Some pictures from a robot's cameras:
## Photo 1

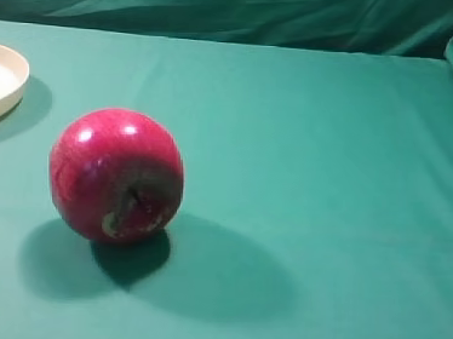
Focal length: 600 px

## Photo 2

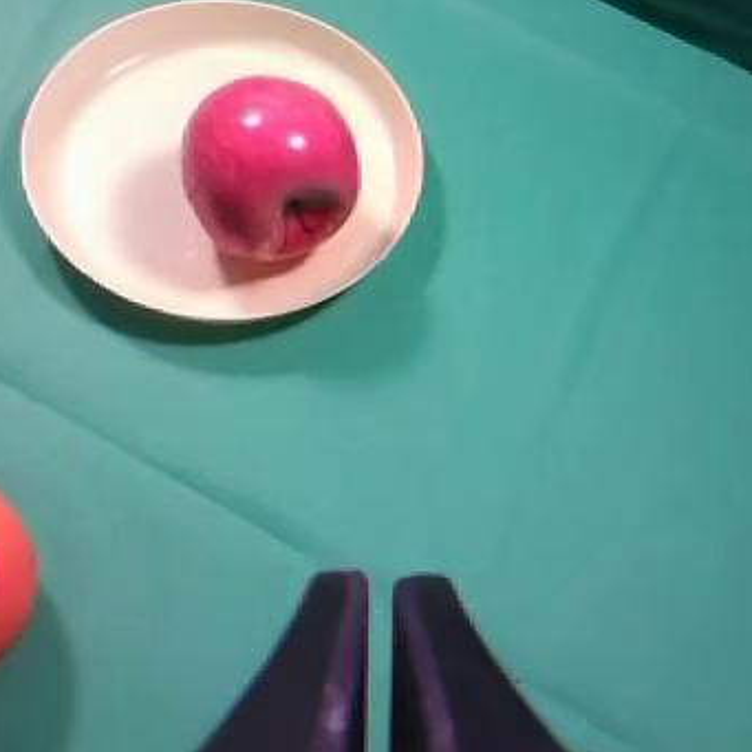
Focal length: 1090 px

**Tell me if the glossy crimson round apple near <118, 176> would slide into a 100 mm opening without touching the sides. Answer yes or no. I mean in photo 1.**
yes

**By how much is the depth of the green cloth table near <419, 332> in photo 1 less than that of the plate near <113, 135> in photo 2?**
192 mm

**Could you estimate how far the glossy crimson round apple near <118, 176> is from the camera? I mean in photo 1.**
approximately 327 mm

